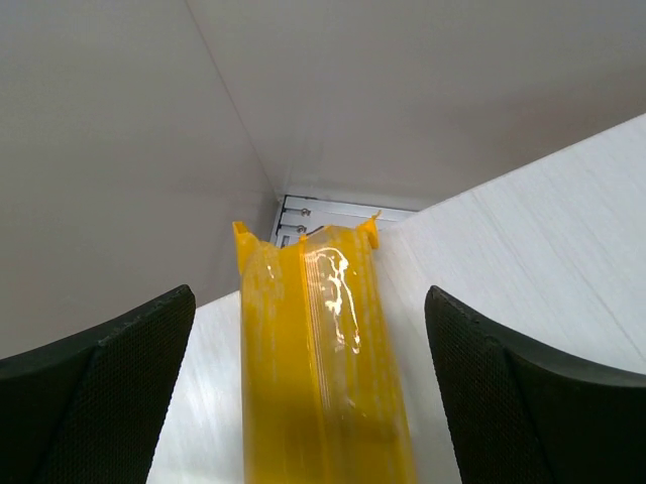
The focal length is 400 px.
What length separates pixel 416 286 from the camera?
0.691ft

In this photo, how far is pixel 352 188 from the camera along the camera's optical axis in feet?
1.94

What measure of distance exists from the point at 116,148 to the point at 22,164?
77 millimetres

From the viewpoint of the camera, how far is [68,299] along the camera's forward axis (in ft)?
0.86

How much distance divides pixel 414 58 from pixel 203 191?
249 mm

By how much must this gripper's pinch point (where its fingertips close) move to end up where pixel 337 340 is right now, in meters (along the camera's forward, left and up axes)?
(0.014, -0.012, -0.022)

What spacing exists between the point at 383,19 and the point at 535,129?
199 millimetres

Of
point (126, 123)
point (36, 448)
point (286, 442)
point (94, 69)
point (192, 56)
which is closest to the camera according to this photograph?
point (36, 448)

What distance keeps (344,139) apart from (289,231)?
20.4 centimetres

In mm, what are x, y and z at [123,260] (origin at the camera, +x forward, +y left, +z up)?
(314, 159, -12)

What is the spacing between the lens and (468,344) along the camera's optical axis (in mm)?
101

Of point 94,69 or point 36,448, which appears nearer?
point 36,448

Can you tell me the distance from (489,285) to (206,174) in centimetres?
32.3

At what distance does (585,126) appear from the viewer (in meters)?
0.39

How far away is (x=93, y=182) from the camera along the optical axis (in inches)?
10.63

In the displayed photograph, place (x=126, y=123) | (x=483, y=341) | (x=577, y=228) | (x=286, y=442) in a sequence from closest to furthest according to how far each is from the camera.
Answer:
(x=483, y=341)
(x=286, y=442)
(x=577, y=228)
(x=126, y=123)

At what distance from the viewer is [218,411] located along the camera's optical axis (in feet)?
0.65

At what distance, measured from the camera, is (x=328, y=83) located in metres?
0.40

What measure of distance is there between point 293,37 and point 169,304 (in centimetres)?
31.4

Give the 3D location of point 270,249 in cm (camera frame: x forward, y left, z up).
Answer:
(18.8, 2.5, -0.2)

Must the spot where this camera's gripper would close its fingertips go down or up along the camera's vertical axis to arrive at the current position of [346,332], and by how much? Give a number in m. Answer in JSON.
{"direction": "down", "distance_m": 0.019}

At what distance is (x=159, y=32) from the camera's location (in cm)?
31.6

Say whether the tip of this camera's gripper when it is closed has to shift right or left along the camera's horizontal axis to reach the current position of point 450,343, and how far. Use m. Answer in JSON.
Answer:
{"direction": "right", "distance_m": 0.043}

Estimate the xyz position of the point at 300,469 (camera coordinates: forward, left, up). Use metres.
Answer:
(0.148, 0.009, -0.084)

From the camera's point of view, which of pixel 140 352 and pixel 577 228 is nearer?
pixel 140 352

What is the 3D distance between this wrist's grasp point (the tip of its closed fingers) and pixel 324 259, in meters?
0.03

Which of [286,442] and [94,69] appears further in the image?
[94,69]
